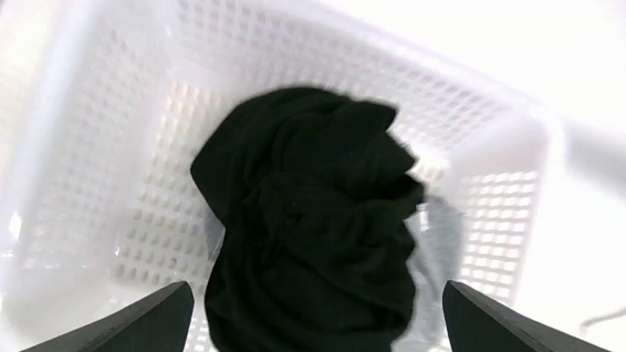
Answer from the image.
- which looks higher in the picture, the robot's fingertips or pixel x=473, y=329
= the robot's fingertips
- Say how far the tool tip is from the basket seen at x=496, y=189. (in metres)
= 0.265
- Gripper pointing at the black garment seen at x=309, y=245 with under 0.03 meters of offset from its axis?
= nope
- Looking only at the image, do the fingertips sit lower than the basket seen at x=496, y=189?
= yep
